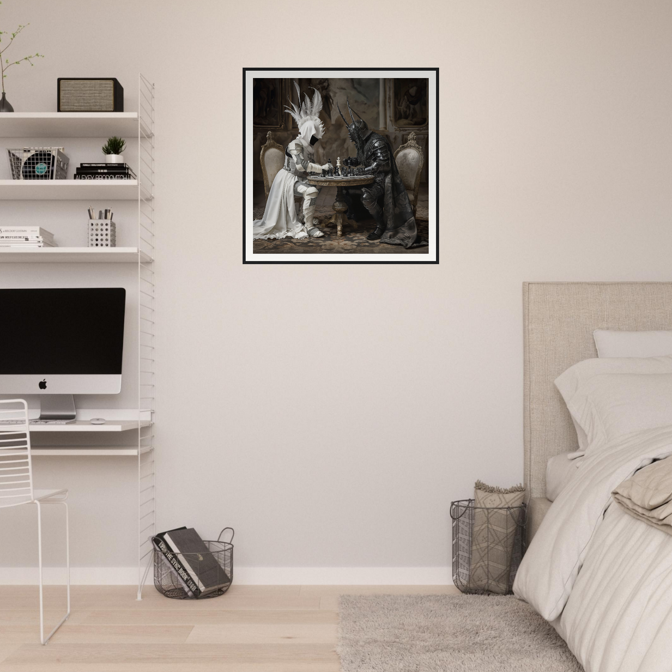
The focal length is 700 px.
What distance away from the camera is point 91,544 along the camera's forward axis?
3.11m

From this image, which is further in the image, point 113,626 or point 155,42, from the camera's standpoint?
point 155,42

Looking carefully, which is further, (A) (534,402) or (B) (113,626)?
(A) (534,402)

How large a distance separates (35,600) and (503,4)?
3.26 m

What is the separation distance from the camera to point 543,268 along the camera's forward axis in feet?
10.3

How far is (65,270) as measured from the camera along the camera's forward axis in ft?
10.4

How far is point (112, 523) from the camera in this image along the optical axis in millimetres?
3111

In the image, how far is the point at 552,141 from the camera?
3.17m

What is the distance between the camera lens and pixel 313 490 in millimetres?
3122

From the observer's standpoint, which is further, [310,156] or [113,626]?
[310,156]

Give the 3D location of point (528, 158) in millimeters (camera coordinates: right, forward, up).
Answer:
(864, 3172, 796)

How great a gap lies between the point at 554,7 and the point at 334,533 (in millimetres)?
2548

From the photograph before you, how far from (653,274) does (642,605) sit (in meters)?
1.91

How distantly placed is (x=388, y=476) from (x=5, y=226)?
1.96m

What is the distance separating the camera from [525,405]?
3.10 metres

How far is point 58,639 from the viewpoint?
2.39 m

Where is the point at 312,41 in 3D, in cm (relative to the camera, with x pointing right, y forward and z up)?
(-11, 319, 132)

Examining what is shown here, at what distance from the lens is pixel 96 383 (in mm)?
2962

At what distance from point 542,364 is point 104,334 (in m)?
1.90

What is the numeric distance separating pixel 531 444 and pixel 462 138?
1399mm

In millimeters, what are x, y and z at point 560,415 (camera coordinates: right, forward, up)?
(980, 3053, -349)
